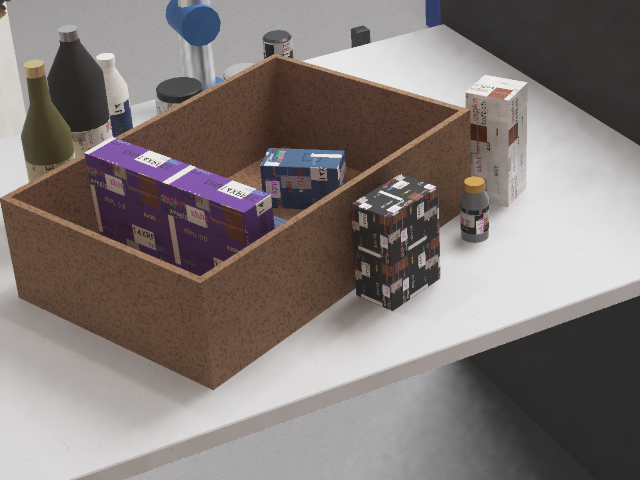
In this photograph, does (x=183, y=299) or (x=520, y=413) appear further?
(x=520, y=413)

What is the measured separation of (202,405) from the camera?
1957mm

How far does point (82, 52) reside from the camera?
7.541 feet

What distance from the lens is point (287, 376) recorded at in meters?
2.00

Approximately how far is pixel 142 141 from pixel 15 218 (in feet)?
0.89

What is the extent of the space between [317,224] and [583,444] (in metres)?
1.15

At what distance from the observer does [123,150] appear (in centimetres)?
216.0

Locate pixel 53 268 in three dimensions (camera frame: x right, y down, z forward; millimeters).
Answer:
(-379, 41, 2114)

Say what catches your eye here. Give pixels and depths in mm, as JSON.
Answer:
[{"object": "bottle", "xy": [474, 211], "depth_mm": 2242}]

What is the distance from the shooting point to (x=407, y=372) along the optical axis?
2.02 meters

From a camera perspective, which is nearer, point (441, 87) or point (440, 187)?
point (440, 187)

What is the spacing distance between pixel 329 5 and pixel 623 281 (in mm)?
3221

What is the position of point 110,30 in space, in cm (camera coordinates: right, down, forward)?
(-72.6, -72.6, 514.6)

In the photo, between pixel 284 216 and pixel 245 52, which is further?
pixel 245 52

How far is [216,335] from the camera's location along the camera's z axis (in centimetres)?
195.5

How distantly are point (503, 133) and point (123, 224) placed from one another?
0.60m

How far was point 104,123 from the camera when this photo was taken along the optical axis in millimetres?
2349

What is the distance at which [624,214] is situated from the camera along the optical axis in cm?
231.6
